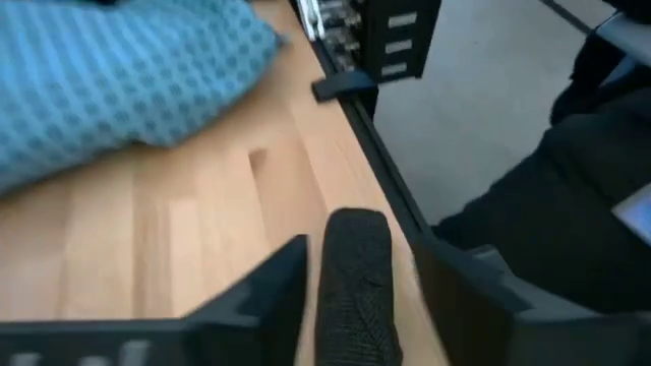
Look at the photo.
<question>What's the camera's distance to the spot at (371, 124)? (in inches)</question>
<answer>10.8</answer>
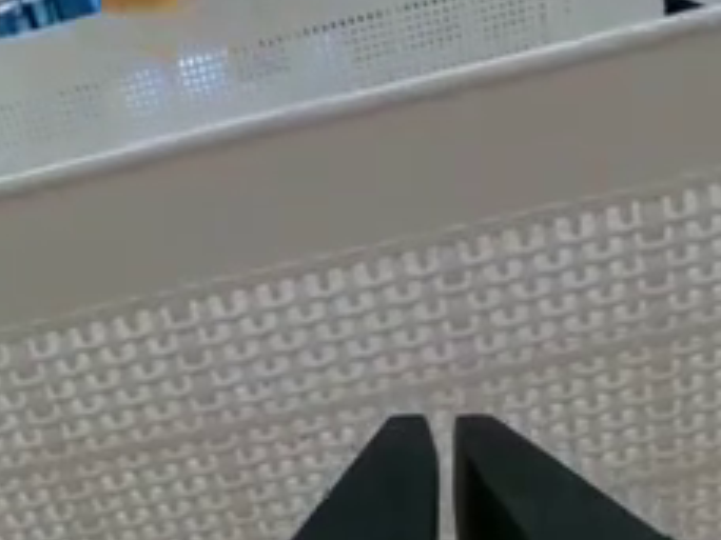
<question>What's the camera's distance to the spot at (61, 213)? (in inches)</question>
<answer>6.0</answer>
